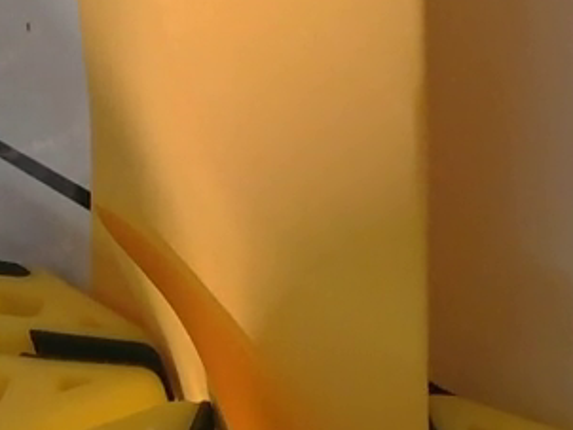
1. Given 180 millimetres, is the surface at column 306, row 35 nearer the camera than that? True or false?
True.
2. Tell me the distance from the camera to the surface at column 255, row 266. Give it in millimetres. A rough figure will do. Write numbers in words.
Ninety-six millimetres.
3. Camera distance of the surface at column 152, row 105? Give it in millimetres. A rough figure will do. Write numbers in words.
One hundred twelve millimetres.
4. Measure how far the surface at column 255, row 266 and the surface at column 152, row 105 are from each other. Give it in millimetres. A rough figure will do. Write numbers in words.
Thirty-three millimetres.
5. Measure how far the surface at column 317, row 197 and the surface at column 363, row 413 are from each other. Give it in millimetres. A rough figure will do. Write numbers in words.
Twenty-four millimetres.
